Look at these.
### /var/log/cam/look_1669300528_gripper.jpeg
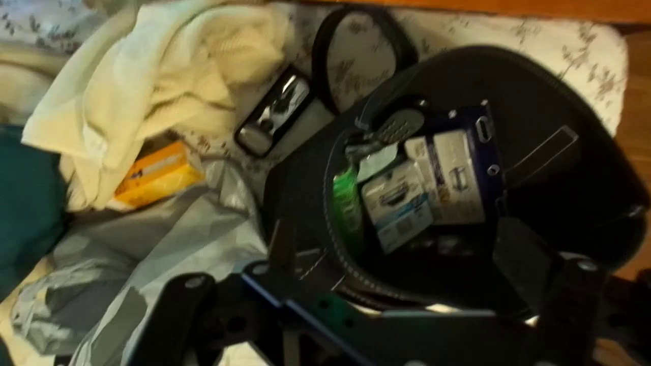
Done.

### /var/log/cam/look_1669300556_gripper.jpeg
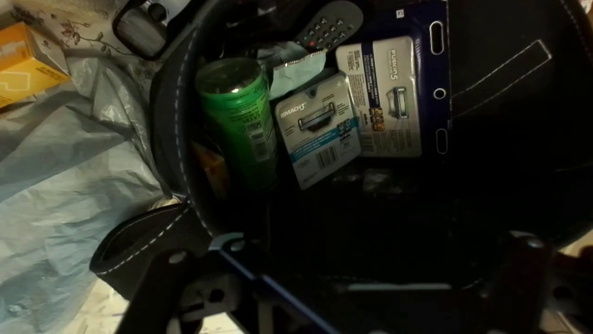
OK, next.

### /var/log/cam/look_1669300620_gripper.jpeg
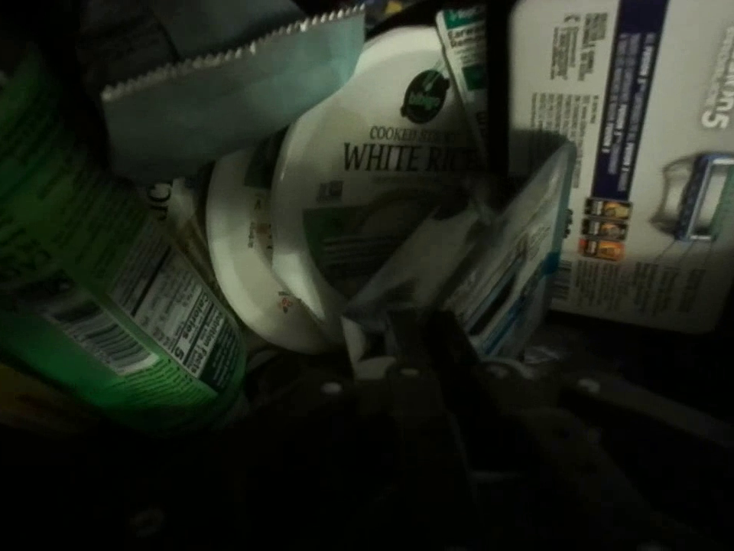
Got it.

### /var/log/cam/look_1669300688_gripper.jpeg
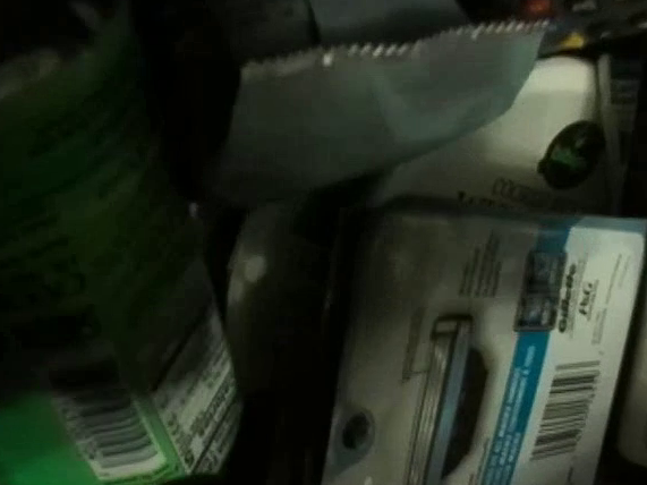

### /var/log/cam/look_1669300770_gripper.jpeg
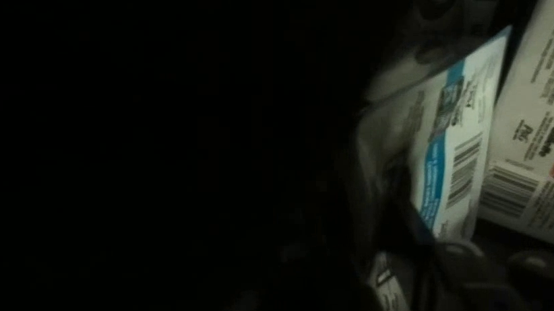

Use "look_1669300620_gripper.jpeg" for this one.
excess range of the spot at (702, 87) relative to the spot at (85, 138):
3.1 cm
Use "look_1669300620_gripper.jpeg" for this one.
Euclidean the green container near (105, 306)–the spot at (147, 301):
1.7 cm
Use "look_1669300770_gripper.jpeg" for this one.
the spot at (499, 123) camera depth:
19.2 cm
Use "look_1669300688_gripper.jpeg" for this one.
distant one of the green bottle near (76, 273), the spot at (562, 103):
the spot at (562, 103)
